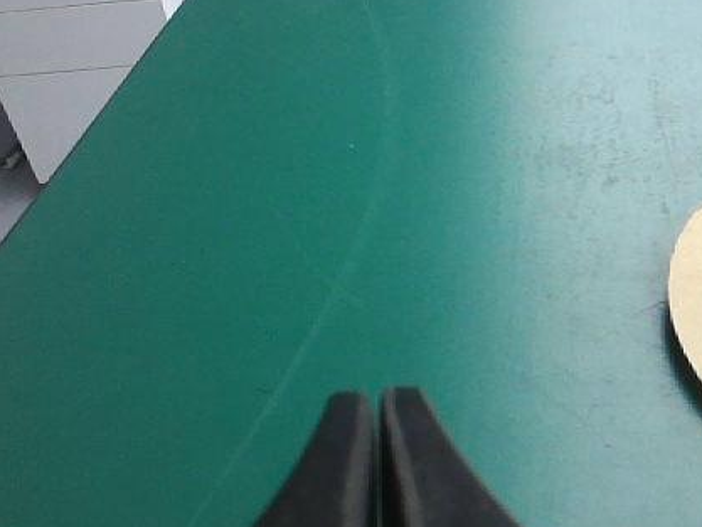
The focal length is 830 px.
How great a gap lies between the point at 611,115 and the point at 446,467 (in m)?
0.417

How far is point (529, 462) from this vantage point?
31.0cm

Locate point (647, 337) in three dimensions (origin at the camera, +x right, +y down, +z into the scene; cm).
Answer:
(12.3, 3.1, 34.6)

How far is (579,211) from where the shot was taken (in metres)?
0.412

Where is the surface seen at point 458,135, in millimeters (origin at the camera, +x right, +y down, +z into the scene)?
(62, -74, 475)

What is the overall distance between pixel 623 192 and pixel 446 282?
0.108 meters

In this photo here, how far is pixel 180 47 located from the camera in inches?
23.91

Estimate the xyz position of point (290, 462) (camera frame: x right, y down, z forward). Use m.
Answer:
(-0.023, 0.076, 0.324)

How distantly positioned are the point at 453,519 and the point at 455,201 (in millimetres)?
355

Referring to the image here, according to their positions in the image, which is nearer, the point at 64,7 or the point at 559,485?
the point at 559,485

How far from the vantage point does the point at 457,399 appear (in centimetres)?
33.6

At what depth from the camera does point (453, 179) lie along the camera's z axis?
1.461ft

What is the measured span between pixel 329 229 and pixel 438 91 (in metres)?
0.142

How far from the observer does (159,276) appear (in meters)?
0.417

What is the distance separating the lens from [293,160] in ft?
1.567

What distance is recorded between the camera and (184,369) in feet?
1.204

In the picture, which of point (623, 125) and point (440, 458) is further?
point (623, 125)

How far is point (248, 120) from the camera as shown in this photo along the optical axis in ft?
1.698

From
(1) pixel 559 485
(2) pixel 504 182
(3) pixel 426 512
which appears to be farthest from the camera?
(2) pixel 504 182

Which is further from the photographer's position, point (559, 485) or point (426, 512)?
point (559, 485)

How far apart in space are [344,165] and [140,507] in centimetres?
22.2

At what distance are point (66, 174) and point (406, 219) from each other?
0.212m

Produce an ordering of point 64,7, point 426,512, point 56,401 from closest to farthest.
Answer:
point 426,512 → point 56,401 → point 64,7
